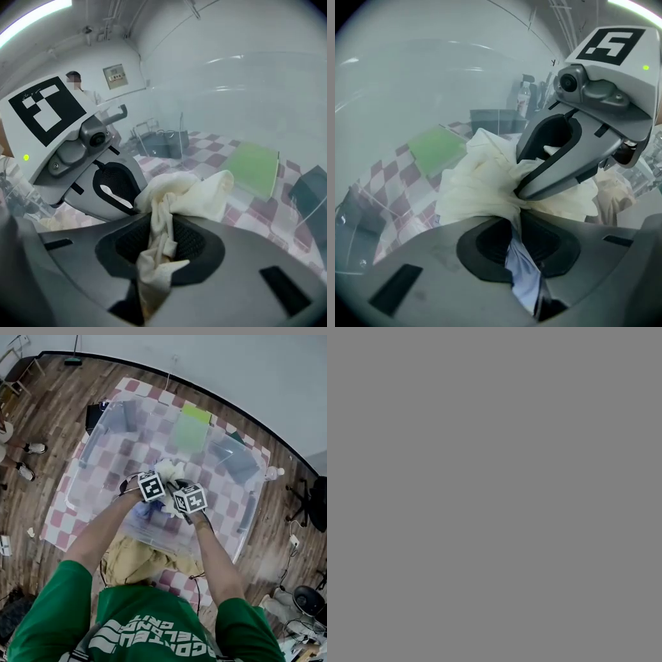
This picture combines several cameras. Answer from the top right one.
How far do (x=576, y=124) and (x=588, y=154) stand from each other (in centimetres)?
3.4

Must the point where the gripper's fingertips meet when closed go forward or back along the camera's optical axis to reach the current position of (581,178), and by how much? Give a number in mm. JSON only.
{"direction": "back", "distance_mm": 43}

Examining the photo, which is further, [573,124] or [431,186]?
[431,186]

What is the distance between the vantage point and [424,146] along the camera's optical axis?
313 mm

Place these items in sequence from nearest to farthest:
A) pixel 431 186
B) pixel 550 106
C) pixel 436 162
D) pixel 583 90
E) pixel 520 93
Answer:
pixel 583 90 < pixel 550 106 < pixel 431 186 < pixel 436 162 < pixel 520 93

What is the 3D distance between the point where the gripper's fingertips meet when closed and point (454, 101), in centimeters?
51.4

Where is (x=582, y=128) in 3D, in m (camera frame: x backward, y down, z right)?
(-0.064, -0.032, 0.074)

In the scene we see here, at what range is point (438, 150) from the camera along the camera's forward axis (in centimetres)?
30.2

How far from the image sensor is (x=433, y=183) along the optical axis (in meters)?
0.236

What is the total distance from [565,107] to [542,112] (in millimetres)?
30

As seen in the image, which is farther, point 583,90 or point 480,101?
point 480,101

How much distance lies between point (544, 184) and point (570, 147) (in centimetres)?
3.9

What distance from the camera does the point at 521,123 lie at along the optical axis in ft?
1.351

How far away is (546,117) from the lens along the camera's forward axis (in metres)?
0.099

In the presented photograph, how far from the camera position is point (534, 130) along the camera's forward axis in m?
0.106

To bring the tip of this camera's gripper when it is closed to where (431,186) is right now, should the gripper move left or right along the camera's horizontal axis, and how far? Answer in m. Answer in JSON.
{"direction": "left", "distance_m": 0.200}

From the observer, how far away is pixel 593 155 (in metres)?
0.052

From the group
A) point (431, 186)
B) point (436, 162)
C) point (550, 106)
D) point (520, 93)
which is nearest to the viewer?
point (550, 106)

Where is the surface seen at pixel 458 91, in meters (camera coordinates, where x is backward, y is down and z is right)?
(-0.382, -0.336, -0.200)

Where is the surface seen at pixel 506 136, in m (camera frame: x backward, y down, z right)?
(-0.411, -0.119, 0.033)

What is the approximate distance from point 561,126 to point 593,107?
3.9 centimetres

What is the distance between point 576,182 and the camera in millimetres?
67

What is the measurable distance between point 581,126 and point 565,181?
0.053 m

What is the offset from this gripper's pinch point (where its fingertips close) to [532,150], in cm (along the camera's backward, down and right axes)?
(0.0, -6.8, 1.5)

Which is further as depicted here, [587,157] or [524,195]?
[524,195]

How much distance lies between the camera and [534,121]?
113mm

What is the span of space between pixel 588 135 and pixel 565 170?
0.038 metres
